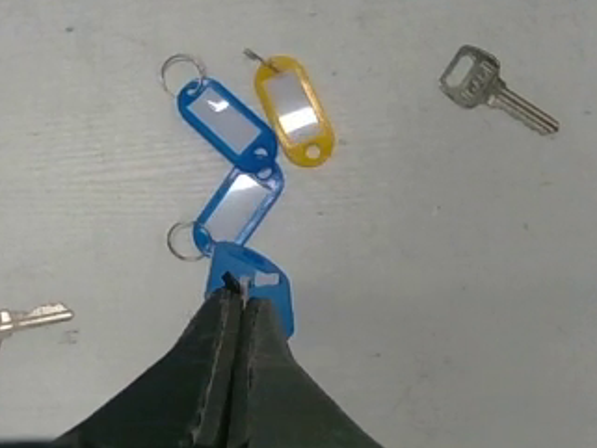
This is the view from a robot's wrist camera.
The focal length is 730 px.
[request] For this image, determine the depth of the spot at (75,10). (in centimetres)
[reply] 30.6
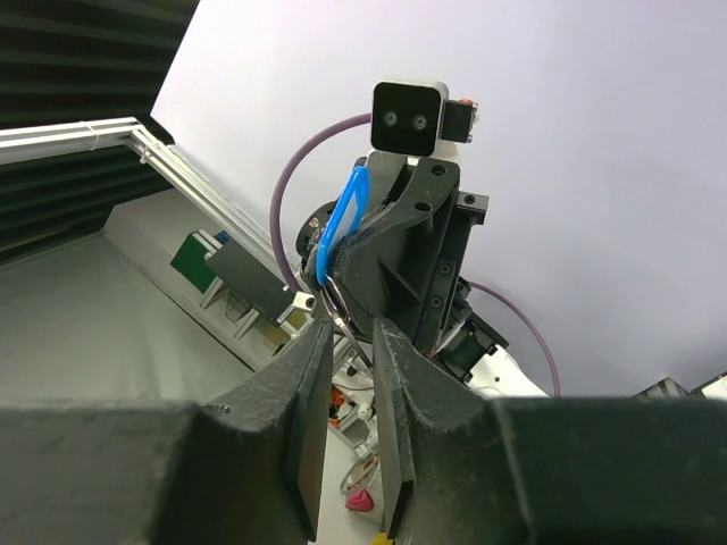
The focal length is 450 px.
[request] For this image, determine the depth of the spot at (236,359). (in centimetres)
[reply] 342.0
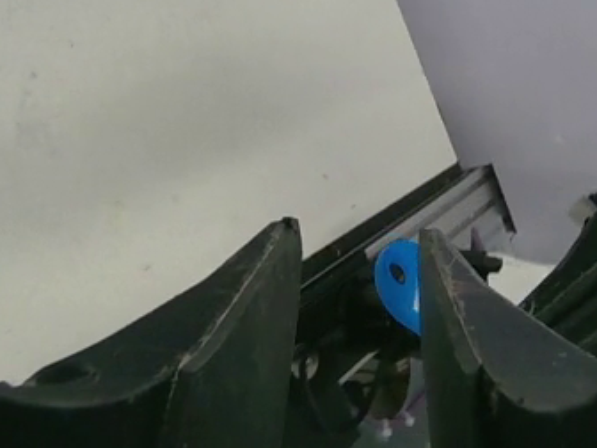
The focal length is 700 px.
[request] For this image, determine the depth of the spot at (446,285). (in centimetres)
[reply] 10.6
